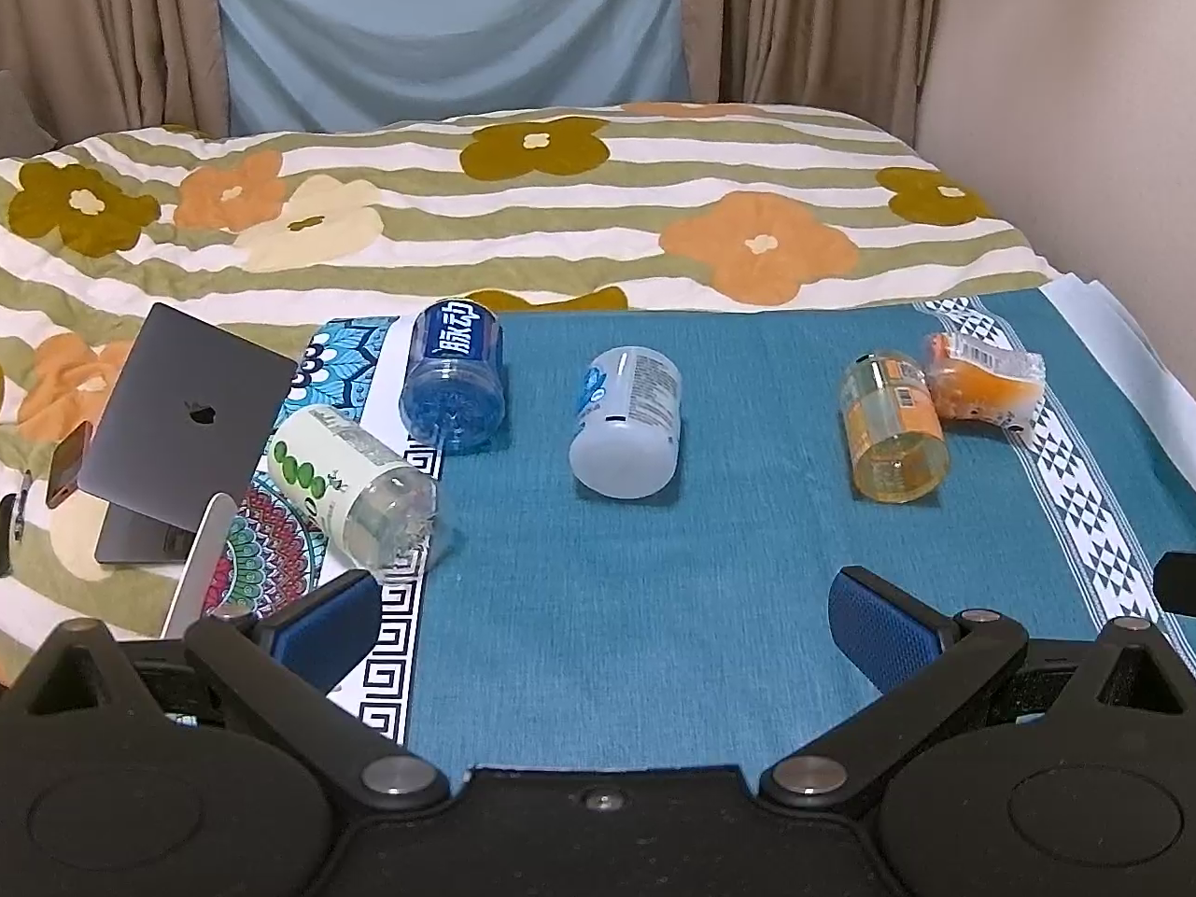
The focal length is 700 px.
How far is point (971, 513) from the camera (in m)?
0.39
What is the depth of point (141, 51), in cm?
114.2
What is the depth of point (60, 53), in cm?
106.1
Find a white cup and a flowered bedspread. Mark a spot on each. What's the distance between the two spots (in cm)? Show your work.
White cup: pixel (626, 423), depth ≈ 37.2 cm
Flowered bedspread: pixel (620, 208), depth ≈ 102.4 cm
Difference across the image ≈ 32.0 cm
Depth difference = 102.4 - 37.2 = 65.2 cm
Distance = sqrt(difference across the image^2 + depth difference^2) = sqrt(32.0^2 + 65.2^2) = 72.6 cm
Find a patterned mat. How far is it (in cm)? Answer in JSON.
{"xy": [265, 544], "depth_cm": 38.0}
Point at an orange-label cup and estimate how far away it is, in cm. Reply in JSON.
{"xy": [893, 427], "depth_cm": 36.8}
